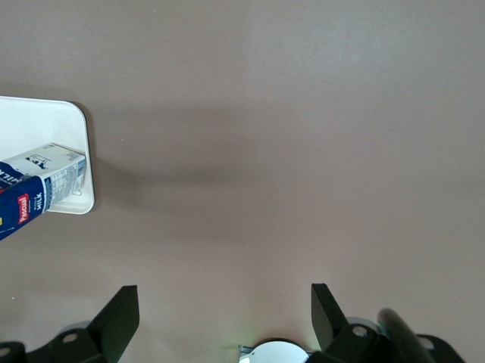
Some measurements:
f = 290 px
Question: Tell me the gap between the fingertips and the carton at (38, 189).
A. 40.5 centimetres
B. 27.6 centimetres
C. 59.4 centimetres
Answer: A

